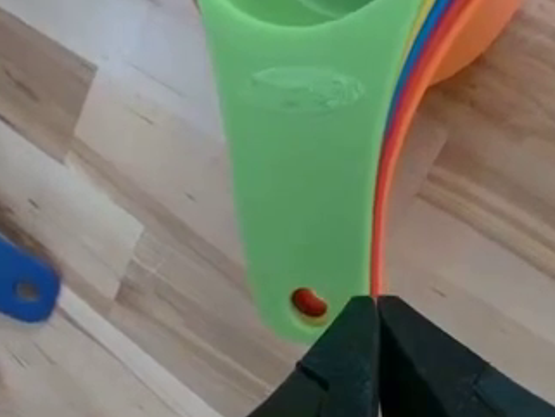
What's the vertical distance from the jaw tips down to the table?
Roughly 6.7 centimetres
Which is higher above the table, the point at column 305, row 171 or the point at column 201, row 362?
The point at column 305, row 171
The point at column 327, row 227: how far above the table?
Roughly 5.9 centimetres
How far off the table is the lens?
Roughly 17.0 centimetres
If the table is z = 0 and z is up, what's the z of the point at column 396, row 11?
Roughly 6.5 centimetres
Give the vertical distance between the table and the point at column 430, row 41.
Roughly 5.9 centimetres
